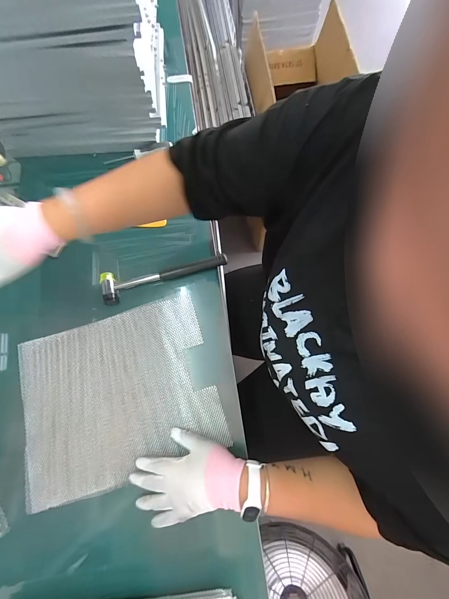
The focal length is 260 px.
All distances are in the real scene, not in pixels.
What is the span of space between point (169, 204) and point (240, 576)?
619 mm

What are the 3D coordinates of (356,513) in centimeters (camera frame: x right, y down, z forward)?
(17.2, 27.8, 34.3)

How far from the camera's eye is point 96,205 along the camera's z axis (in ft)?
1.162

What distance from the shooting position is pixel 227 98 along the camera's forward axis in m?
0.851

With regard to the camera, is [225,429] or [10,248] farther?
[225,429]

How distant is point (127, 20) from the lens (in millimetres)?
369

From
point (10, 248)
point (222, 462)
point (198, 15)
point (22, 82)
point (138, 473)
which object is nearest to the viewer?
point (10, 248)

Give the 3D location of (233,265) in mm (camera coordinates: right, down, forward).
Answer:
(43, -165, 1277)

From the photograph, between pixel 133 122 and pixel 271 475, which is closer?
pixel 271 475

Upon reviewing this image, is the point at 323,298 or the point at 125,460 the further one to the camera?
the point at 125,460

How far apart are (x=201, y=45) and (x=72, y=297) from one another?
3.112ft

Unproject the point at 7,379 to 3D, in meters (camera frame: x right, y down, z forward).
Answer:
(-0.495, 0.182, 0.603)

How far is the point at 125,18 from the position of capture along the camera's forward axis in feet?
1.201

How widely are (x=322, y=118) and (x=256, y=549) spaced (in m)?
0.671

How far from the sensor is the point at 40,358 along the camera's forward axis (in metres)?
0.477

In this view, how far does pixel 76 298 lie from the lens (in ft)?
2.220

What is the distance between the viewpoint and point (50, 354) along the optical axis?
0.480 meters

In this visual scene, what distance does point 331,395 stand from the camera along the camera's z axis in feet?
0.918

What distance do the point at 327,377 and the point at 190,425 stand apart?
0.852 ft

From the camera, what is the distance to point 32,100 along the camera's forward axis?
496mm

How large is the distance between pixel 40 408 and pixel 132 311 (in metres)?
0.224

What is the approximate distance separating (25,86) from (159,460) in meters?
0.684

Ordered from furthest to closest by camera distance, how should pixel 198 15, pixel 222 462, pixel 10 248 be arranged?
pixel 198 15
pixel 222 462
pixel 10 248
